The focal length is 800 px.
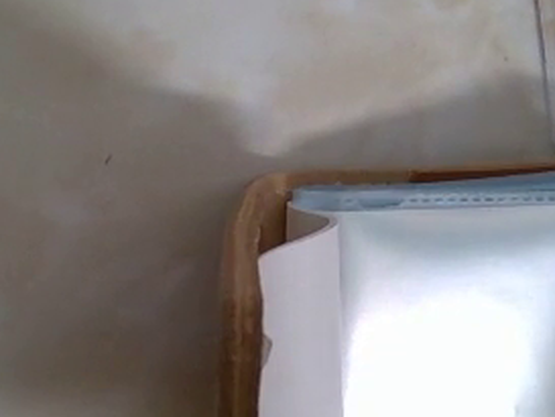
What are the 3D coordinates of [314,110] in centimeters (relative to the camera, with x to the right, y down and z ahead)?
(0.6, -1.6, 13.6)

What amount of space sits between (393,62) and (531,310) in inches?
1.91

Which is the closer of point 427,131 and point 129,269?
point 129,269

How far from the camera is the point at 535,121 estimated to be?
16.4 cm

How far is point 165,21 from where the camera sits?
0.392 ft

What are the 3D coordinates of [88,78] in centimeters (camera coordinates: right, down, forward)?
(-2.7, -1.9, 11.5)

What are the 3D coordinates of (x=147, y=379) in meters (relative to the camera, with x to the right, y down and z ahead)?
(-0.021, 0.028, 0.128)

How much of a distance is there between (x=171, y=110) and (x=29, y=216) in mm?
27

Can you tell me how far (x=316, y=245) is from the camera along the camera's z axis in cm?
10.6

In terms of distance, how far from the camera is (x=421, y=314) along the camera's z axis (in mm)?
125

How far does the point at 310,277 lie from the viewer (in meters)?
0.106

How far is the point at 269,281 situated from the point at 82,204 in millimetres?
35

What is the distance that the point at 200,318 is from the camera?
0.431 ft

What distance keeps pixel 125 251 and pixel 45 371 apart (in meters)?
0.022

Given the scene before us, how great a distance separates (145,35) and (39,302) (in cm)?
4.2

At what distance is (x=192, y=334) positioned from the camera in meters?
0.131

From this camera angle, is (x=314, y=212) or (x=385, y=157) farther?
(x=385, y=157)

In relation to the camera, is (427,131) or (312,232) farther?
(427,131)

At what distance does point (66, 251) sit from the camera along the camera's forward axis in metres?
0.117

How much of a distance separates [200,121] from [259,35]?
1.7cm

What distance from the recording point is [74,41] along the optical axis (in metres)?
0.113
